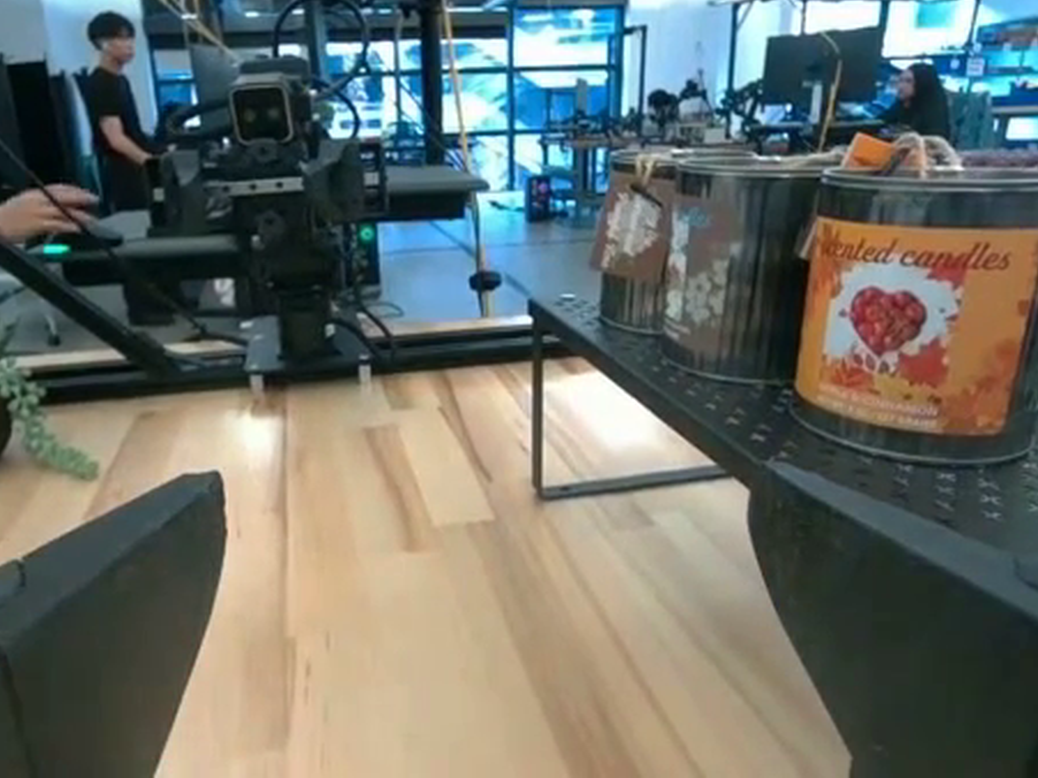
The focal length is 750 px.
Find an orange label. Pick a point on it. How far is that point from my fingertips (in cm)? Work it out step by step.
Where the fingertips would meet: at (496, 495), depth ≈ 10.9 cm
Orange label: at (919, 307), depth ≈ 23.3 cm
Forward = object depth - fingertip depth = 23.3 - 10.9 = 12.4 cm
Right of the fingertips ≈ 14.5 cm
Down from the fingertips ≈ -3.7 cm
Straight-line distance = sqrt(forward^2 + right^2 + down^2) = sqrt(12.4^2 + 14.5^2 + (-3.7)^2) = 19.4 cm
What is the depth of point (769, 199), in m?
0.299
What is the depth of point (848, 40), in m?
4.121
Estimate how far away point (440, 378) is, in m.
0.748
